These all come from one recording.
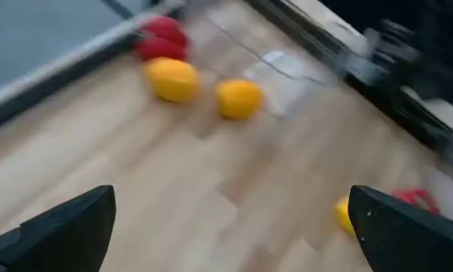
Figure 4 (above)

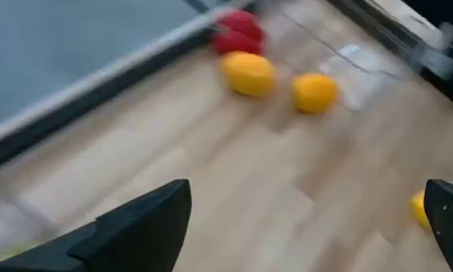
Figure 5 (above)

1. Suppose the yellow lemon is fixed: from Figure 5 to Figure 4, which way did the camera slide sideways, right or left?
Right.
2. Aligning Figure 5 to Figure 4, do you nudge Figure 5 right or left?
Left.
